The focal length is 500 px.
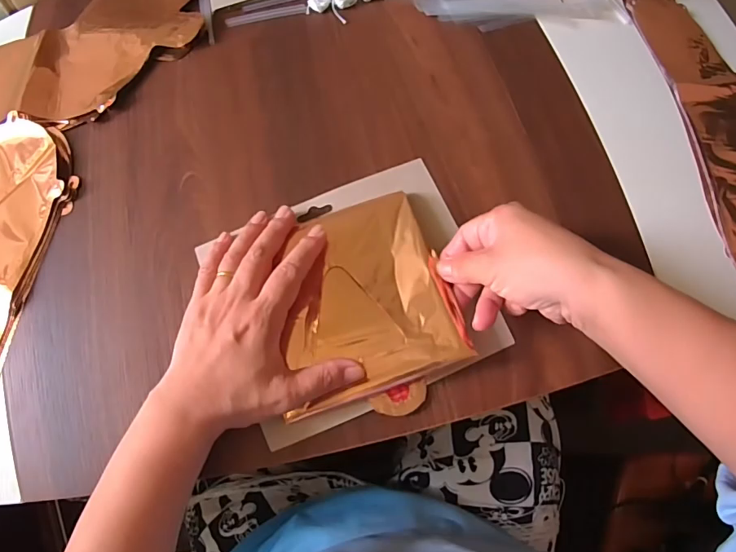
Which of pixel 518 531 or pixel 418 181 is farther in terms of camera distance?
pixel 518 531

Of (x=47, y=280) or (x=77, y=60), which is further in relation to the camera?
(x=77, y=60)

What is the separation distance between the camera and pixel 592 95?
427 millimetres

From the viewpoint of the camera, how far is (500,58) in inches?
17.14

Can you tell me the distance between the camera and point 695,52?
0.448 m

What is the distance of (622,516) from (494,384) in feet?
1.746

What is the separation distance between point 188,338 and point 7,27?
1.694ft

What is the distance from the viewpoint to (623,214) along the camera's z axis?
15.47 inches

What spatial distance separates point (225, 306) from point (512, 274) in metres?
0.183

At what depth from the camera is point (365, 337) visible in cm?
34.2

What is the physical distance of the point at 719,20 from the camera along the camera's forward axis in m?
0.484

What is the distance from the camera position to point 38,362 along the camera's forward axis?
1.112 ft

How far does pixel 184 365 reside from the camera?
30.3 centimetres

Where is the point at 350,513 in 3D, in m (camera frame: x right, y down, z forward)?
(-0.017, 0.233, 0.453)

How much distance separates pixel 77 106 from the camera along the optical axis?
1.325 ft

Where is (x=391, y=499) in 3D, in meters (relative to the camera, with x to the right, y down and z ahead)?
(0.024, 0.222, 0.463)

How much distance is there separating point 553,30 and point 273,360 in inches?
16.60

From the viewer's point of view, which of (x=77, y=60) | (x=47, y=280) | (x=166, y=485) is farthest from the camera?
(x=77, y=60)

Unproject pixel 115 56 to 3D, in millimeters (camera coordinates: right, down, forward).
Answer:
(-248, -220, 415)

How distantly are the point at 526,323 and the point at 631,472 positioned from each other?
494 millimetres

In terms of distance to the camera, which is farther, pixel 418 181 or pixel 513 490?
pixel 513 490

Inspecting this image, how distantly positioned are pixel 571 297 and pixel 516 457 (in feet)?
0.843

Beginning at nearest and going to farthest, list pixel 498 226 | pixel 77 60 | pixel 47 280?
1. pixel 498 226
2. pixel 47 280
3. pixel 77 60
